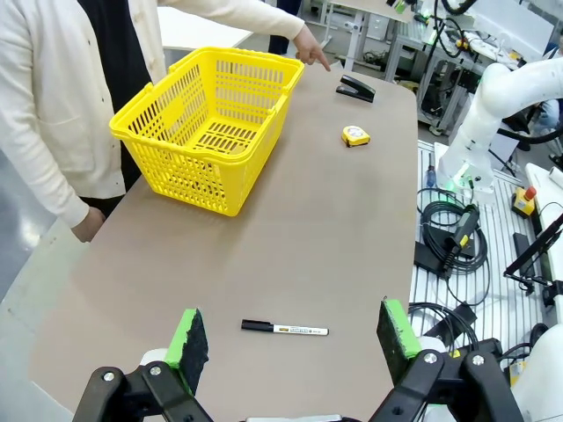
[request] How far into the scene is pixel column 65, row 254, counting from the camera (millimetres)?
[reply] It's about 1464mm away.
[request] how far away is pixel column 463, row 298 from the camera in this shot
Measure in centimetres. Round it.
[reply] That's 68cm.
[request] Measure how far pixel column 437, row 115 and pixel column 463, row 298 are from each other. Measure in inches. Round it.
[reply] It comes to 84in.
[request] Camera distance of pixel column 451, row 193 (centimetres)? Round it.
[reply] About 89cm.
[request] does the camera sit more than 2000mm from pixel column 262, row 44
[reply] Yes
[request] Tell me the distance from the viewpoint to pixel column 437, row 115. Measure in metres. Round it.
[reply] 2.34m or so.
